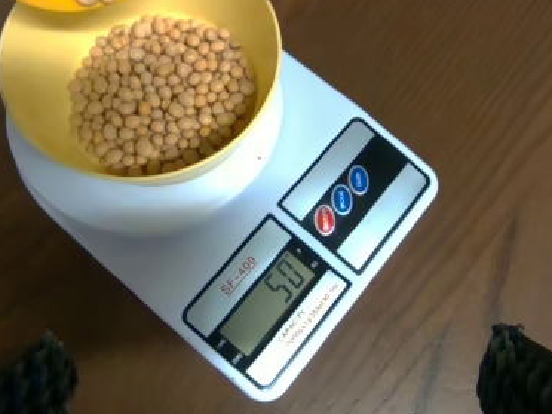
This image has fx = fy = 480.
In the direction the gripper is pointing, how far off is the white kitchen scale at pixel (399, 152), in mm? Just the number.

177

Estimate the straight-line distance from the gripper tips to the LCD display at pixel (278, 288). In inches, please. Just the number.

5.7

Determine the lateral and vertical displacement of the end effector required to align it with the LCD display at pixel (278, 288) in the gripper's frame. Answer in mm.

1 left, 76 down

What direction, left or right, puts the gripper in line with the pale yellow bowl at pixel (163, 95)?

left

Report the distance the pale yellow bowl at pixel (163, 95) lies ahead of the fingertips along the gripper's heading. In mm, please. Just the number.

158

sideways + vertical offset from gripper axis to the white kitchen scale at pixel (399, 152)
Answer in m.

0.065 right, 0.025 down

